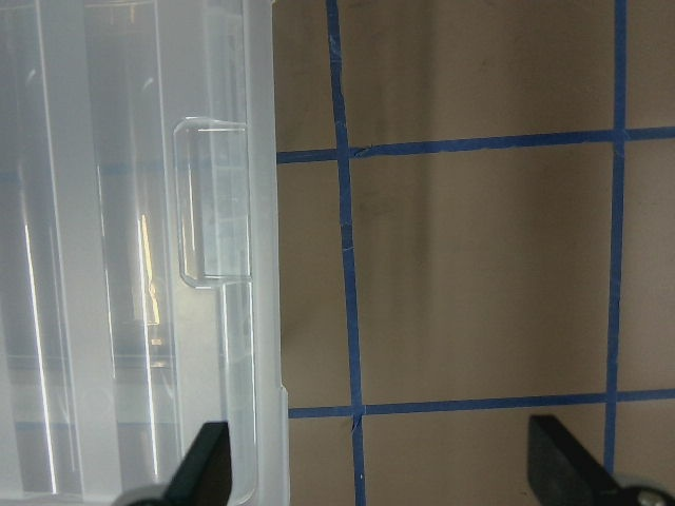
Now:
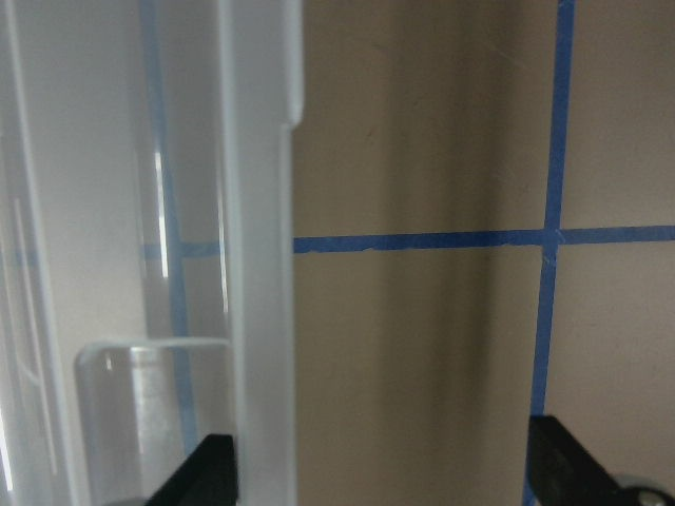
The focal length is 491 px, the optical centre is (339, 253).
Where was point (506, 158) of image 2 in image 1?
[582, 77]
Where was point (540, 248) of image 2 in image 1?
[611, 143]
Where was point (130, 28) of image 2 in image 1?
out of view
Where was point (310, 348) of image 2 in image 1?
[440, 226]
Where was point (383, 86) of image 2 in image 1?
[492, 29]
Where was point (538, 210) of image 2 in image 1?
[608, 114]
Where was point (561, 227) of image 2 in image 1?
[626, 127]
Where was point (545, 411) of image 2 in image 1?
[622, 276]
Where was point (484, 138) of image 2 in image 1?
[566, 63]
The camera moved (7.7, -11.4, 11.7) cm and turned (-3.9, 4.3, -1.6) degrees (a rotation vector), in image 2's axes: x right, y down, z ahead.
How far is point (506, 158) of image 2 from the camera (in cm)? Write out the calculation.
In image 1: (582, 77)
Lens distortion: small
With the camera's turn undone = (582, 77) rotated by (3.9, -4.3, 1.6) degrees = (548, 51)
Shift in y = 51 - 158 = -107 px
Pixels from centre = 51 - 253 = -202 px
Depth = (focal length · move down - pixels from centre · move ahead) / shift = (491 · (-11.4) - (-202) · 11.7) / (-107) = (-5597.4 - (-2363.4)) / (-107) = -3234 / (-107) = 30.2 cm
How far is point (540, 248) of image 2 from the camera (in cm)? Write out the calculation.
In image 1: (611, 143)
Lens distortion: small
With the camera's turn undone = (611, 143) rotated by (3.9, -4.3, 1.6) degrees = (572, 119)
Shift in y = 119 - 248 = -129 px
Pixels from centre = 119 - 253 = -134 px
Depth = (focal length · move down - pixels from centre · move ahead) / shift = (491 · (-11.4) - (-134) · 11.7) / (-129) = (-5597.4 - (-1567.8)) / (-129) = -4029.6 / (-129) = 31.2 cm
